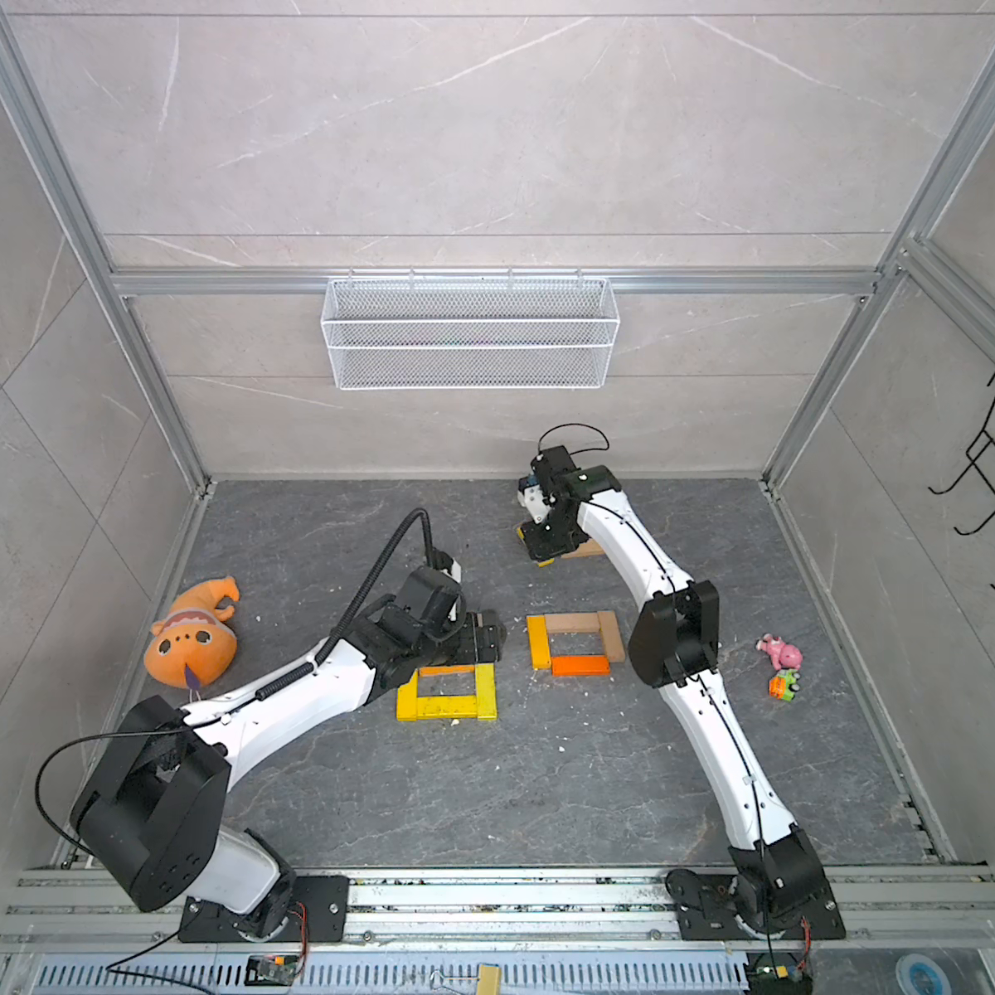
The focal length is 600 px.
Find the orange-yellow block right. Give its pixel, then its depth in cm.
(541, 643), 98.4 cm
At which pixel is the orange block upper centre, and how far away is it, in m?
(575, 665), 0.966 m
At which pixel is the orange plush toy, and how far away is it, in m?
(194, 648), 0.884 m
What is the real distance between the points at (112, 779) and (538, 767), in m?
0.58
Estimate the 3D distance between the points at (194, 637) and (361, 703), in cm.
41.0
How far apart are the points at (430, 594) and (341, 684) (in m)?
0.14
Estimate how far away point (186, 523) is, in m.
1.23
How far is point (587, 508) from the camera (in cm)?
81.8
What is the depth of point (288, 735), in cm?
52.1
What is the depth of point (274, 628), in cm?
101.0
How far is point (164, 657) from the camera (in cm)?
87.8
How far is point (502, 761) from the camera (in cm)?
87.4
